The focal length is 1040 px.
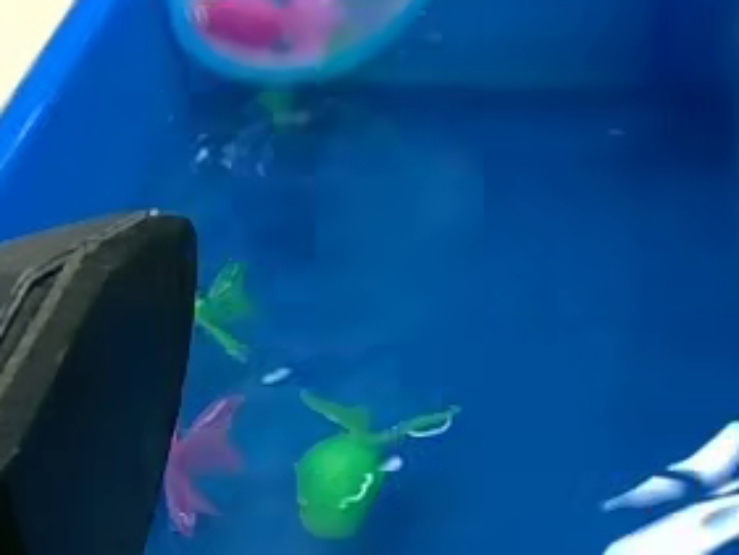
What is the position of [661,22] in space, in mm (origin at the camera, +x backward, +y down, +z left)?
(-292, -74, -84)

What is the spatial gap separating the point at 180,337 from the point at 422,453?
5.58 inches

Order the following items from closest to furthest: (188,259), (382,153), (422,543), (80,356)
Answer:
(80,356), (188,259), (422,543), (382,153)

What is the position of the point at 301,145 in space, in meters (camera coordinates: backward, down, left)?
(-0.314, -0.039, 0.020)

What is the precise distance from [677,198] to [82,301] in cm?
23.3

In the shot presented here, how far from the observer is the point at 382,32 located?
0.909 feet

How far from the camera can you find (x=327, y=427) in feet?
0.78

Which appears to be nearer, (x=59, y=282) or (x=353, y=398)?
(x=59, y=282)

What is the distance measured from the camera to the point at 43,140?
0.24 meters

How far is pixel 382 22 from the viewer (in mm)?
276

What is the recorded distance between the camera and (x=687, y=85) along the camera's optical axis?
0.30 metres

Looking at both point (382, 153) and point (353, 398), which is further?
point (382, 153)

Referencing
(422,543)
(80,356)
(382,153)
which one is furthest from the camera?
(382,153)

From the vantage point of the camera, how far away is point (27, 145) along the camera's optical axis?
23.5 centimetres

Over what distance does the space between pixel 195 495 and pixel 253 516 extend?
0.049 ft

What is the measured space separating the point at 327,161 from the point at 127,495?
23.5cm

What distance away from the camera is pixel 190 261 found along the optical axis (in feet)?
0.33

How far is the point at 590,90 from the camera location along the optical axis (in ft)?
1.01

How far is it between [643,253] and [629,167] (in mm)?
35

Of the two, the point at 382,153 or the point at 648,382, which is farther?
the point at 382,153

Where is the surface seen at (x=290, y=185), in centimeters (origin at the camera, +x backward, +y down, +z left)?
(-30.3, -2.6, 2.2)

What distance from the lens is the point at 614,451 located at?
0.731 ft

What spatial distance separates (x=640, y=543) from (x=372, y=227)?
0.386 ft
